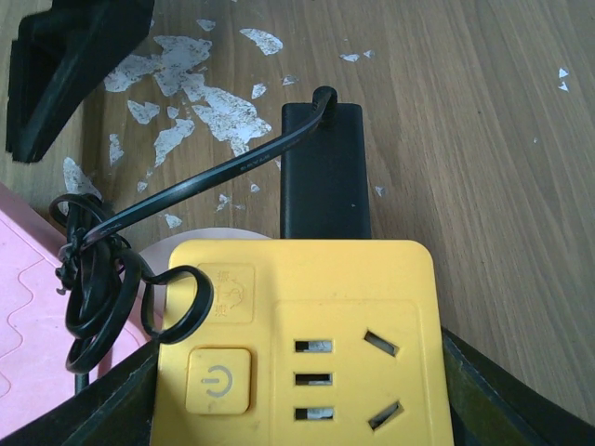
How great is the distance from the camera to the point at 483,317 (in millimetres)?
164

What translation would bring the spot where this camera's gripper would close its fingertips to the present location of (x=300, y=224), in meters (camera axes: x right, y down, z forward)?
(0.000, -0.033, 0.004)

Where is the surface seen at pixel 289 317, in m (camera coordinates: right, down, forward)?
(-0.002, 0.019, 0.075)

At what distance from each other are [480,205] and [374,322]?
0.438 feet

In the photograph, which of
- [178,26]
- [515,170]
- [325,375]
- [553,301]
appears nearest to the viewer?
[325,375]

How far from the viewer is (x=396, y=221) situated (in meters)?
0.177

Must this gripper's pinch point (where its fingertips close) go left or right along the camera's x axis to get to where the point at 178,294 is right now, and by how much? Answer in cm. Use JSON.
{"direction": "left", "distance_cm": 2.6}

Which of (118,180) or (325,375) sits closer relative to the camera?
(325,375)

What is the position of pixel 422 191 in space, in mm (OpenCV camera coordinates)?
(62, -16, 183)

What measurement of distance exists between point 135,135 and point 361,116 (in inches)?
5.10

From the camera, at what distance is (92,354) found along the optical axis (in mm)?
71

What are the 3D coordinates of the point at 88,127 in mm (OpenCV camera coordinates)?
(-110, -51, 188)

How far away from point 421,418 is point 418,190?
130mm

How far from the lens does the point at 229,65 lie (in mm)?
204

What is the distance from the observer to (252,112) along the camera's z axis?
0.638 feet

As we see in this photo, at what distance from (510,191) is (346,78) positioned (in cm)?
10.6

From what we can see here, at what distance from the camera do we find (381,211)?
0.586 feet

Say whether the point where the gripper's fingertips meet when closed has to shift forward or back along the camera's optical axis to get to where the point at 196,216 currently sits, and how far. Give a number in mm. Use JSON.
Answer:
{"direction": "forward", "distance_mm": 78}

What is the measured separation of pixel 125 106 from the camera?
19.3 cm

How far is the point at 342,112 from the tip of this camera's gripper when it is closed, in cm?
7.0

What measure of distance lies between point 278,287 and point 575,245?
0.564 ft

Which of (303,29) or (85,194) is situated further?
(303,29)

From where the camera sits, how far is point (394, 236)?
17.5 centimetres

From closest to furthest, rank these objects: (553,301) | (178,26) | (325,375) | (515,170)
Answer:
1. (325,375)
2. (553,301)
3. (515,170)
4. (178,26)

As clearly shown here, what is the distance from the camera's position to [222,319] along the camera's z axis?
0.075 m

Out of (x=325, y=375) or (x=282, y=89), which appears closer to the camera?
(x=325, y=375)

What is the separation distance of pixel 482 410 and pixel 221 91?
187mm
